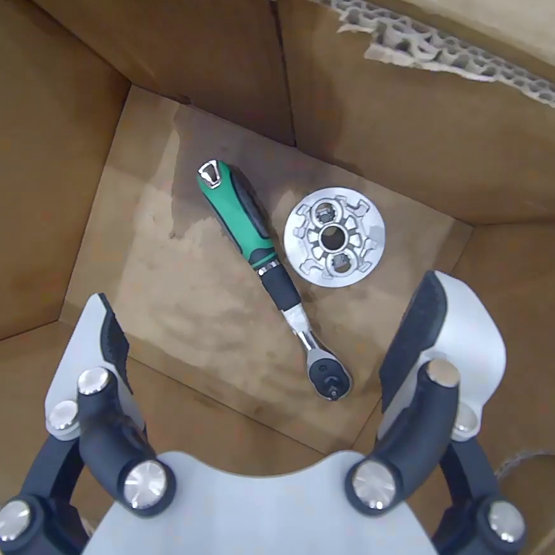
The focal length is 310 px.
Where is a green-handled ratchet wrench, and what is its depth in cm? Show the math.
Pixel: (221, 181)
Edge pixels: (210, 160), (343, 396)
Size in the image = sqrt((343 - 210)^2 + (396 - 160)^2) = 271 px
Physical size: about 19.9 cm
Distance from the camera = focal length * physical size / size in the image = 310 * 19.9 / 271 = 22.8 cm
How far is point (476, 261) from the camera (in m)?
0.199
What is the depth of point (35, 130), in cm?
18.4
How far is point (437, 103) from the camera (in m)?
0.098
